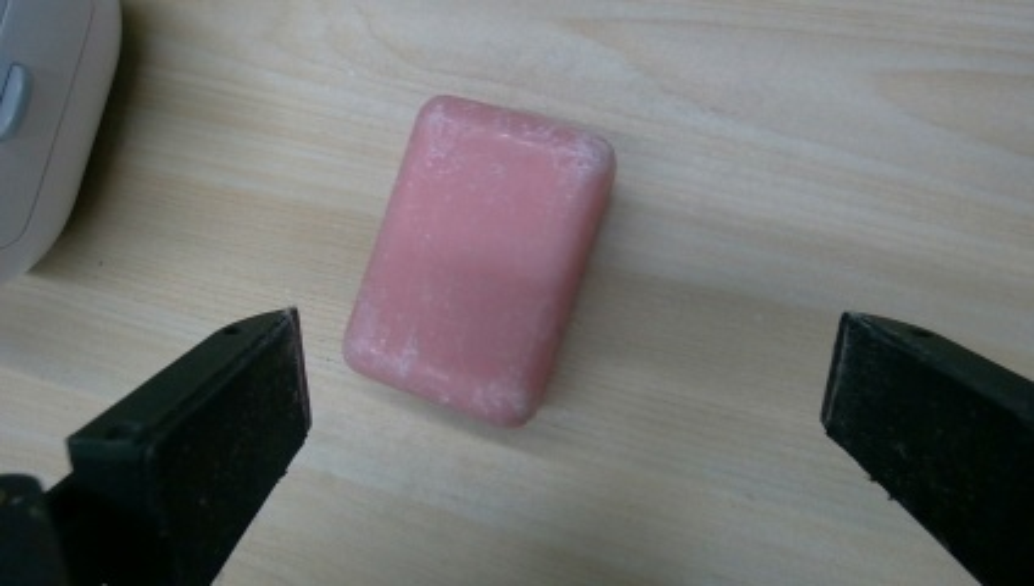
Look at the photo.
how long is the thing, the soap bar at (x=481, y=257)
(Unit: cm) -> Around 7.4 cm long.
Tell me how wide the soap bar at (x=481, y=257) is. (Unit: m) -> 0.051 m wide.
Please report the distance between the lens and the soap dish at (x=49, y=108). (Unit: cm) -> That's 14.2 cm.
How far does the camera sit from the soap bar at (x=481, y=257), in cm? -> 12.9 cm or so.
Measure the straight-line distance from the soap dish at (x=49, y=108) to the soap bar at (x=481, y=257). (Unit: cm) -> ~12.4 cm
